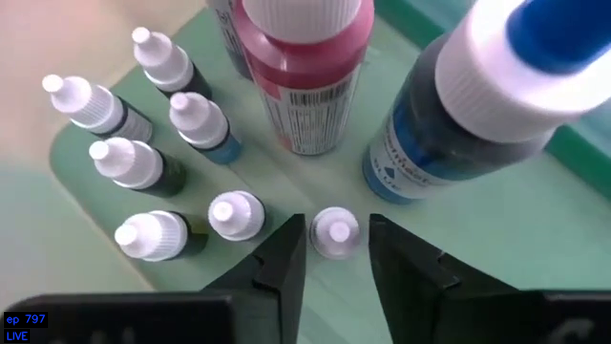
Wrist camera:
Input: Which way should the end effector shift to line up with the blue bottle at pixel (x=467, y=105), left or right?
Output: right
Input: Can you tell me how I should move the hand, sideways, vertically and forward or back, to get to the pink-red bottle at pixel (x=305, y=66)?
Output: left: 1.2 cm / up: 5.4 cm / back: 1.9 cm
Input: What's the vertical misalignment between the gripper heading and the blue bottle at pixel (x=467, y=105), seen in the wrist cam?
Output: up: 4.7 cm
